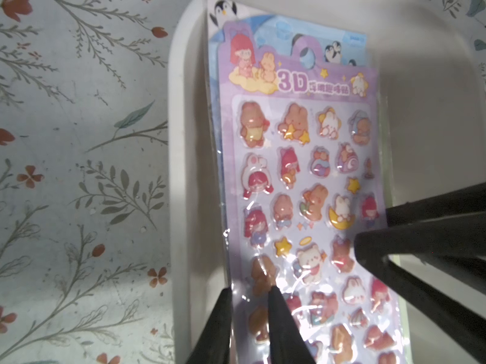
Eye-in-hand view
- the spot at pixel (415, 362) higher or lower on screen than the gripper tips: lower
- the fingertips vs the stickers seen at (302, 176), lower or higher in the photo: lower
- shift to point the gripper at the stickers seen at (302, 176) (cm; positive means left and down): [-2.7, -4.3]
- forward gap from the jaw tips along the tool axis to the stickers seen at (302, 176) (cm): 3.1
